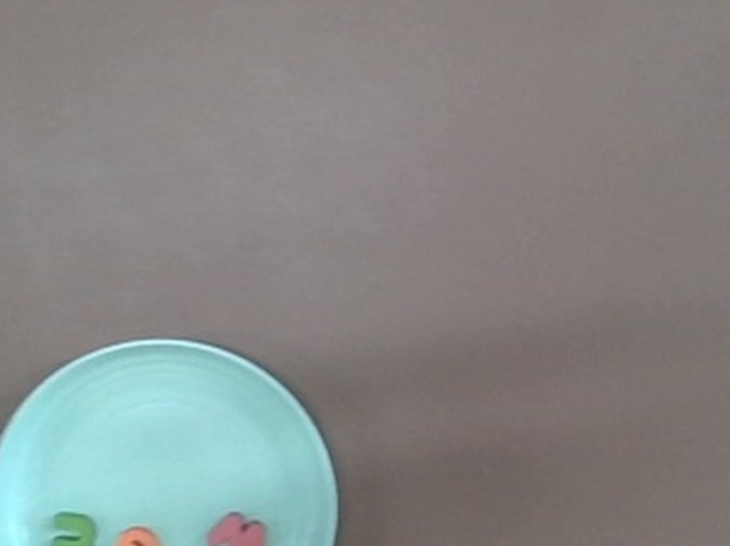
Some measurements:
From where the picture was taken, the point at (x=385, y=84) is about 0.560 m away.
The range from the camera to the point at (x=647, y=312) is 0.575 m.
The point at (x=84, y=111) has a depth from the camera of 0.546 m.
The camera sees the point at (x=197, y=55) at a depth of 0.551 m.
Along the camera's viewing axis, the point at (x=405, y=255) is 0.563 m out.
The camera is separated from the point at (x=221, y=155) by 0.553 m.
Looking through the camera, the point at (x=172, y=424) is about 0.551 m away.
